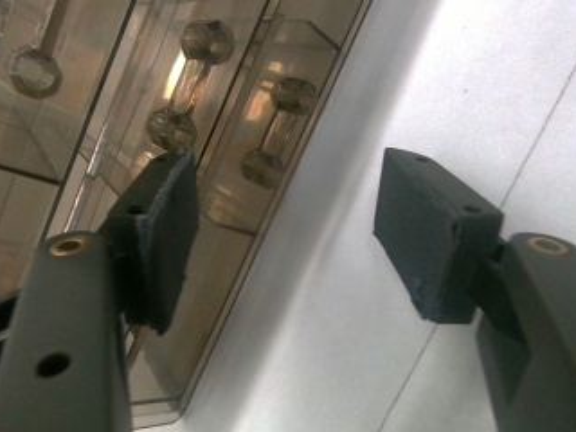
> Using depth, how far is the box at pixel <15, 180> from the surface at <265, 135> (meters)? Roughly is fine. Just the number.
0.07
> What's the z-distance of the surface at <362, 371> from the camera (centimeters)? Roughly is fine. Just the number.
11
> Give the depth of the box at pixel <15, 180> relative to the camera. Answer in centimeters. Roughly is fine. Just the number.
9
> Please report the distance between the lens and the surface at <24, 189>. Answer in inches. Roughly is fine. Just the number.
3
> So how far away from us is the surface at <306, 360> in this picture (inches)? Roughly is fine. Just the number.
5
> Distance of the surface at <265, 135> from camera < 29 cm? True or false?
true
